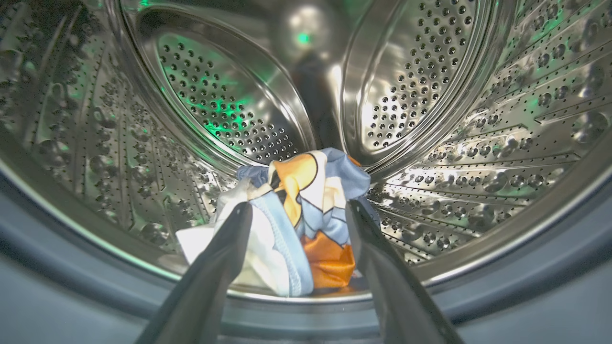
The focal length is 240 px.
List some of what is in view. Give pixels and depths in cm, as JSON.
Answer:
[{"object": "perforated steel drum", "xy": [215, 104], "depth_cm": 39.3}]

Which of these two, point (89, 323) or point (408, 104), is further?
point (408, 104)

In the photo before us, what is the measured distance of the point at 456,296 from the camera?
0.14 m

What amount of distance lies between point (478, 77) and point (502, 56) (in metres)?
0.04

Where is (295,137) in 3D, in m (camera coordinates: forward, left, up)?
(0.423, 0.018, 0.052)

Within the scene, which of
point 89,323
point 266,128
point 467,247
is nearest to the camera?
point 89,323

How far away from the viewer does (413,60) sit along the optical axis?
349 millimetres

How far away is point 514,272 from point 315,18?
34.0 centimetres

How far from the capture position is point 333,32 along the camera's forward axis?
12.74 inches

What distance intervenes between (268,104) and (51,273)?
1.116 ft

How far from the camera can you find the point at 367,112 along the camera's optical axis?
0.39 metres

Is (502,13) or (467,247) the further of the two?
(502,13)

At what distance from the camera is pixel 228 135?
1.373 feet

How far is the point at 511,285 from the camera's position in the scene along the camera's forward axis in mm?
121

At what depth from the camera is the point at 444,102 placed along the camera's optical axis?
1.194 ft

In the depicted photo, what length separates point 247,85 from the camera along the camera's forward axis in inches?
15.25

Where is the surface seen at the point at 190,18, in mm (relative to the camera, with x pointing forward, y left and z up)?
(323, 162, 209)

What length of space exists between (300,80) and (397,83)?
151 mm
